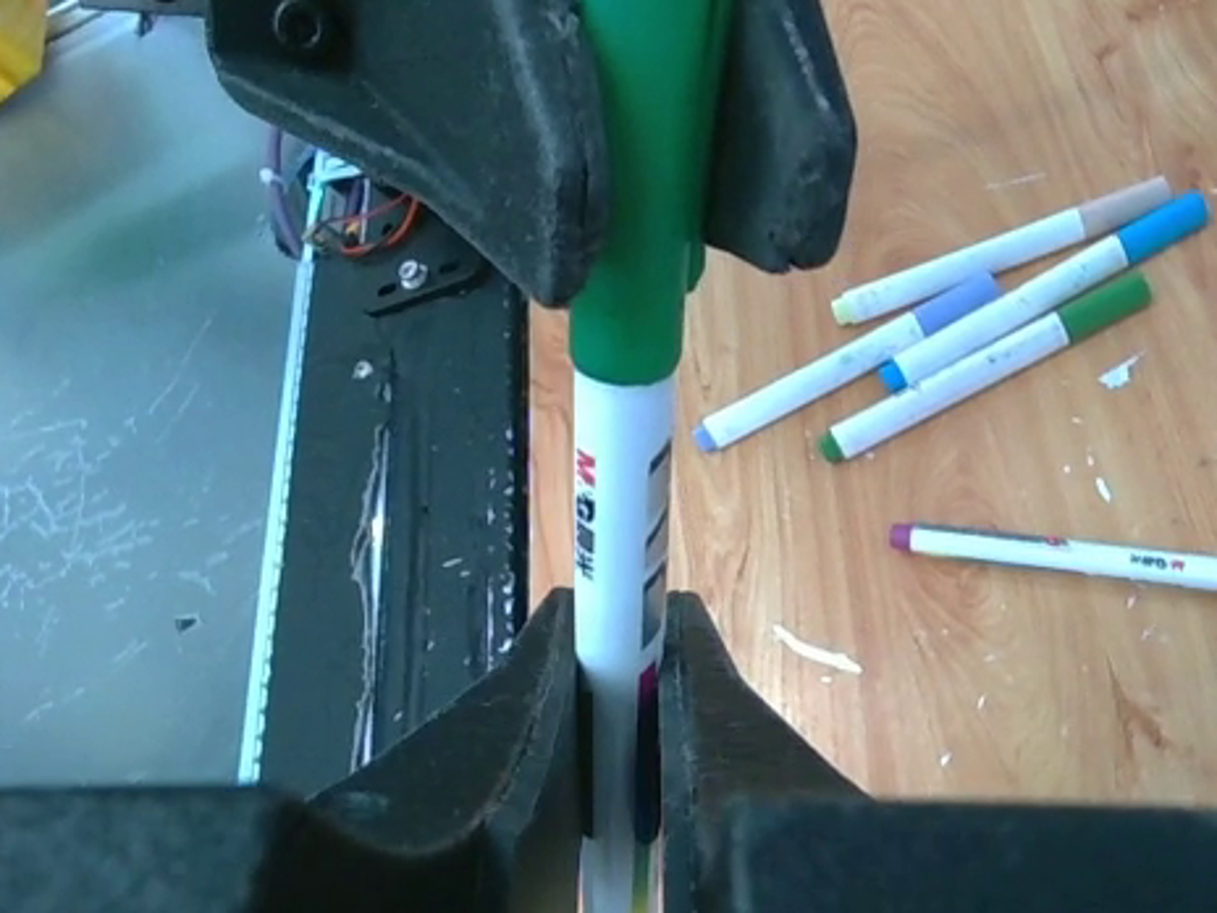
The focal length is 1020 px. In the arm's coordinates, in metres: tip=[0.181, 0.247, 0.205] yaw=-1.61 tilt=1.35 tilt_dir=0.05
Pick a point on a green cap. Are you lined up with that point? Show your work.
Green cap: pixel (1118, 297)
Where the gripper would land, going straight down: (878, 816)
Offset right in the picture ≈ 0.098 m
Offset up in the picture ≈ 0.162 m
Picture right, in the arm's axes = (cos(yaw), sin(yaw)) = (cos(-1.61), sin(-1.61)) = (-0.039, -0.999)
Picture up, in the arm's axes = (-sin(yaw), cos(yaw)) = (0.999, -0.039)
Move = offset right * picture right + offset up * picture up = 0.098 * (-0.039, -0.999) + 0.162 * (0.999, -0.039) = (0.158, -0.104) m
Goal = tip + move = (0.181, 0.247) + (0.158, -0.104) = (0.339, 0.143) m
Distance to move = sqrt(0.158^2 + (-0.104)^2) = 0.189 m
Lined up (within 0.02 m)? 0.189 >= 0.02, so no
